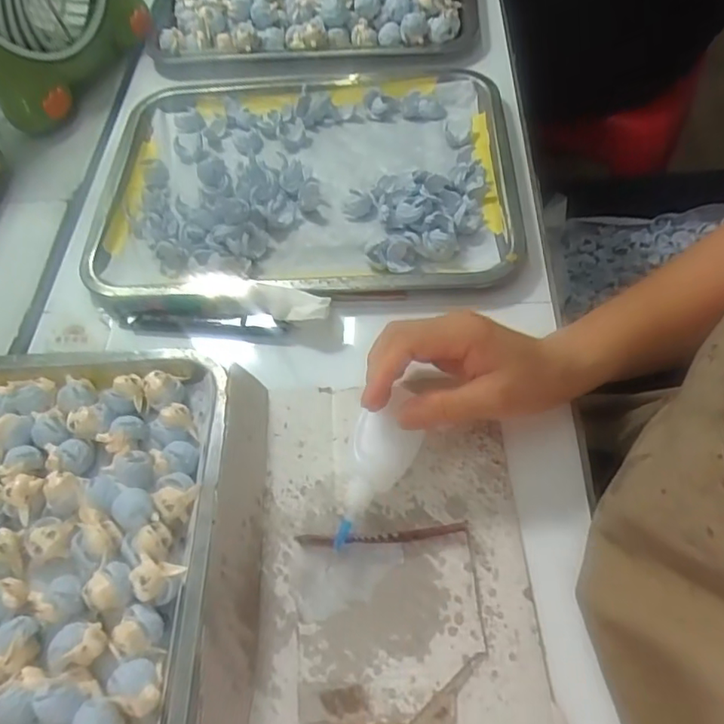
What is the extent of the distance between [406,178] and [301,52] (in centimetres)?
20.9

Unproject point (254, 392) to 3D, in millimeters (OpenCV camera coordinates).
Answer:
(-72, 20, 381)

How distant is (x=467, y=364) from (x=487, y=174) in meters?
0.22

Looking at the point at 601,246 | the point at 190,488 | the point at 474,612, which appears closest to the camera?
the point at 474,612

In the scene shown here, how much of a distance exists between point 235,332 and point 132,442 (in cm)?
10.6

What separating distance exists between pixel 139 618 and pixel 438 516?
0.583 feet

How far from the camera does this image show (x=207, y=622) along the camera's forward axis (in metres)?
0.28

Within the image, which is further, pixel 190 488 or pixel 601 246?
pixel 601 246

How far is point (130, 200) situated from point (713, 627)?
0.51 m

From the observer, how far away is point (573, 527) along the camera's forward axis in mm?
338

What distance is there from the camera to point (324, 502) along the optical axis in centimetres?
35.7

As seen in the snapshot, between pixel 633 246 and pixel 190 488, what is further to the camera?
pixel 633 246

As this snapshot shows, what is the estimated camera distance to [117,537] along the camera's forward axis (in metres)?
0.34

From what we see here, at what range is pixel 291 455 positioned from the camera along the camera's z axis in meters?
0.37

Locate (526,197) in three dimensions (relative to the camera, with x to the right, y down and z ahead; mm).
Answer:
(144, -145, 503)

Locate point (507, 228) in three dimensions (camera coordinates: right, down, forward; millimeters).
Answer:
(114, -105, 449)

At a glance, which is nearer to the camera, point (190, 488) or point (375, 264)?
point (190, 488)

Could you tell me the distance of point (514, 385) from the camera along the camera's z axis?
1.065 ft

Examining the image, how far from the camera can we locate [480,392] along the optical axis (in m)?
0.33

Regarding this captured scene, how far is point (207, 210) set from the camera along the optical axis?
0.48 m

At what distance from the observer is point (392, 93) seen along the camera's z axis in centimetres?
55.2

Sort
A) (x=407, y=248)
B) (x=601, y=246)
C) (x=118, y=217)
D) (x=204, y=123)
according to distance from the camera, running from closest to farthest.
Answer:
1. (x=407, y=248)
2. (x=118, y=217)
3. (x=204, y=123)
4. (x=601, y=246)

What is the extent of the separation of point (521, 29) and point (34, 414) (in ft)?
2.90
